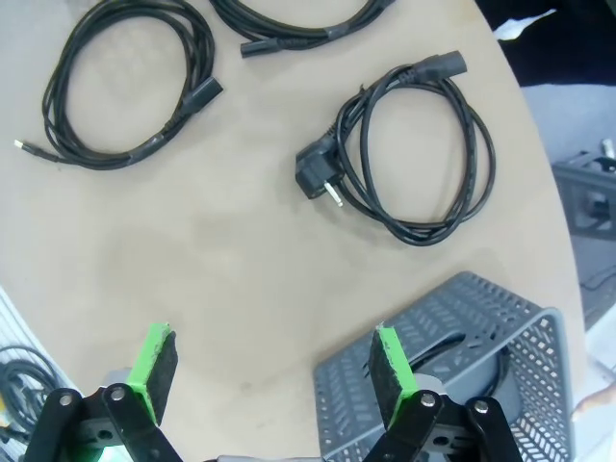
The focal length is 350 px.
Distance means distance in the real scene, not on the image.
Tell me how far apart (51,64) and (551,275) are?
1.937 ft

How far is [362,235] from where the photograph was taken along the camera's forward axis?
12.34 inches

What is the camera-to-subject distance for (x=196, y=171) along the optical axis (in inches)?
11.25

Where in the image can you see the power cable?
(419, 159)

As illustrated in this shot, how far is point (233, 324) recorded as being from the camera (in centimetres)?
32.2

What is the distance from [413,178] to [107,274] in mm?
302

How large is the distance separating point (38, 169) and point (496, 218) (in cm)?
46.3

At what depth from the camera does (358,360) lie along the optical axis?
0.307 meters

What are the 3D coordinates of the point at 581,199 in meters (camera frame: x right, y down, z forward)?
(1.198, -0.179, 1.193)

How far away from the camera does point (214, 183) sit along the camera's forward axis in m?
0.290

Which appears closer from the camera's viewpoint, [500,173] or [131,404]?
[131,404]

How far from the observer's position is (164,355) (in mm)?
121

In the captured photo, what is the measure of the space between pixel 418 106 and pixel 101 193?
0.298 m

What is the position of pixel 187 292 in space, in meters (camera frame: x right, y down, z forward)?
(-0.112, 0.048, 0.310)

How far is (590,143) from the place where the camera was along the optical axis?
118.5 centimetres

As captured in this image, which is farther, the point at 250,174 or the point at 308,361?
the point at 308,361

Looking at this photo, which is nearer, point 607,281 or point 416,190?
point 416,190

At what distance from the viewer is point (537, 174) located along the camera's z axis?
0.317 meters
